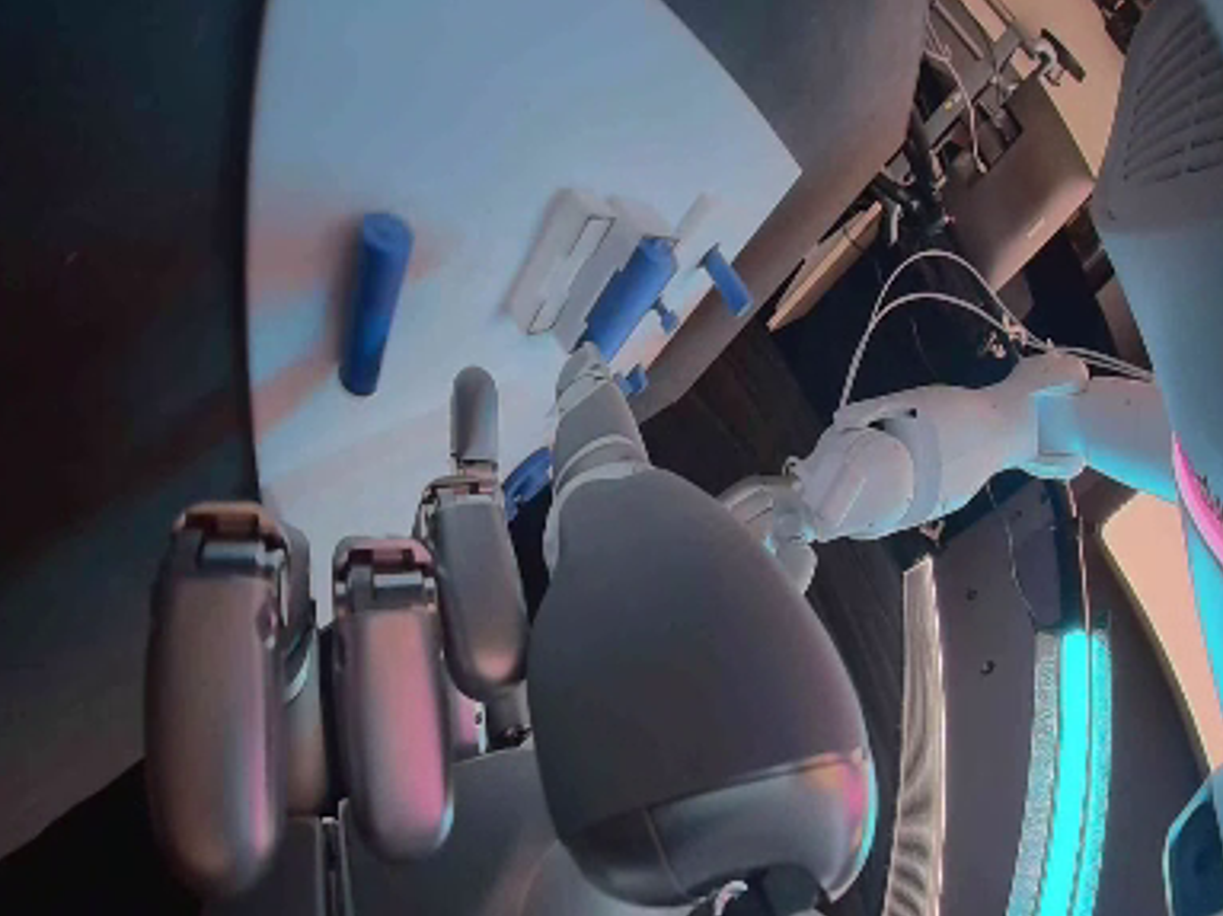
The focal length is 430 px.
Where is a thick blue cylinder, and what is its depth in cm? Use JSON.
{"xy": [384, 240], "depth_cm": 9.4}
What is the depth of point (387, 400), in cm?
16.7
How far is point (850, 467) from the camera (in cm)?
32.4
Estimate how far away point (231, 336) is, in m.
0.095
